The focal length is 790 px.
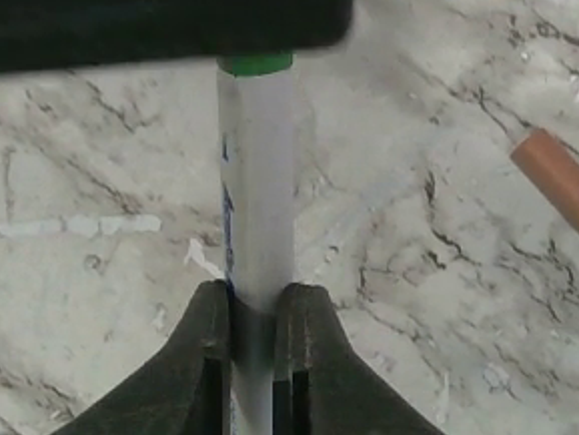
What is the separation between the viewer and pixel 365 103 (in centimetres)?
23.7

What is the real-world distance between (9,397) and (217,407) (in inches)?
8.69

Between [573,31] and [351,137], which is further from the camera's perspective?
[351,137]

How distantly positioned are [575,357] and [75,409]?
0.167 meters

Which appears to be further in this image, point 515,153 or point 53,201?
point 53,201

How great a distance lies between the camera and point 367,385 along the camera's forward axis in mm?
95

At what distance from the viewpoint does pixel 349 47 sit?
0.236 meters

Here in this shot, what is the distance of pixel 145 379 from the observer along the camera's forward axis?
3.82 inches

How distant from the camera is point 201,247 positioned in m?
0.257

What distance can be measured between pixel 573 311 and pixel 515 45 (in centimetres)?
7.8

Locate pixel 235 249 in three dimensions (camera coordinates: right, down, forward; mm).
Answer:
(-9, 6, 138)

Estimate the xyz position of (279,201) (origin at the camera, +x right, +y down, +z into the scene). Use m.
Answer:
(-0.002, -0.003, 0.137)

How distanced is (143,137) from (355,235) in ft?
0.253

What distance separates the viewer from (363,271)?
0.241 metres

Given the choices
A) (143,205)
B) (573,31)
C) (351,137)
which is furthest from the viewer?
(143,205)

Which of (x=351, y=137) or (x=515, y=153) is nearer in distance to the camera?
(x=515, y=153)

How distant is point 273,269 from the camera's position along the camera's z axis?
139 mm

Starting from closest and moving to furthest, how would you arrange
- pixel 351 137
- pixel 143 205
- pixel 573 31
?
pixel 573 31, pixel 351 137, pixel 143 205

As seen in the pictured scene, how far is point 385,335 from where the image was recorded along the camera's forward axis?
0.241 metres

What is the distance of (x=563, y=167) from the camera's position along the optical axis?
215 mm

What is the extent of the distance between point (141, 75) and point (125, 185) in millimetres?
37

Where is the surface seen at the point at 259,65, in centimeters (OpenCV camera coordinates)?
(-0.5, -2.4, 12.6)
